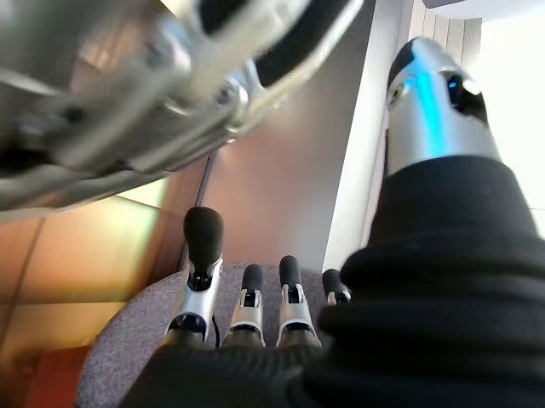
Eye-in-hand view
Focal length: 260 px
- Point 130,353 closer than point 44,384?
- Yes.
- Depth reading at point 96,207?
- 95.0 centimetres.
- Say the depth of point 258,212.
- 108.1 centimetres.
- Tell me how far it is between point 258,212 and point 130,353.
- 65.2 centimetres.
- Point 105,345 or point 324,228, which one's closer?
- Point 105,345.
